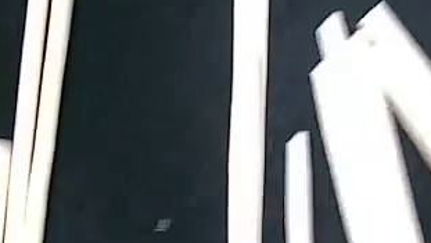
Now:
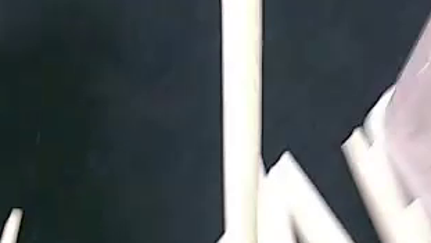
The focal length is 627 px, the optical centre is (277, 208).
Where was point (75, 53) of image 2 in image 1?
out of view
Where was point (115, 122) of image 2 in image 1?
out of view
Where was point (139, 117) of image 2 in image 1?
out of view
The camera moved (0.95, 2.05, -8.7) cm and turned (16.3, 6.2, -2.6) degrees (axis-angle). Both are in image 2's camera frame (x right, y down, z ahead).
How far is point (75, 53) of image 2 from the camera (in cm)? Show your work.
Same point in image 1: out of view, so can't triangulate
Estimated depth ~ 28.7 cm
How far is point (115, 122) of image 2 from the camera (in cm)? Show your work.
Same point in image 1: out of view, so can't triangulate
Estimated depth ~ 28.0 cm
